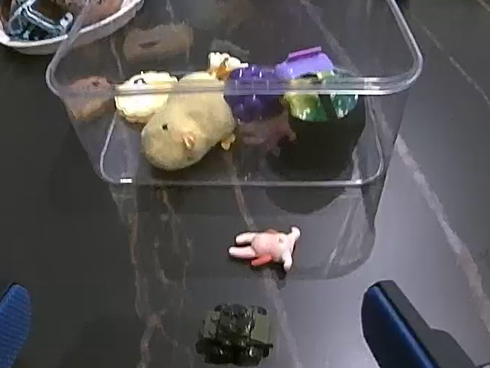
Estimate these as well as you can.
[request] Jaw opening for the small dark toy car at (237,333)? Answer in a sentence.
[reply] The real-world width of the small dark toy car at (237,333) is close to 3.9 centimeters.
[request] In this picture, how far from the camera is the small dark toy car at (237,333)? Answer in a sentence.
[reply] In this image, the depth of the small dark toy car at (237,333) is roughly 21.6 centimeters.
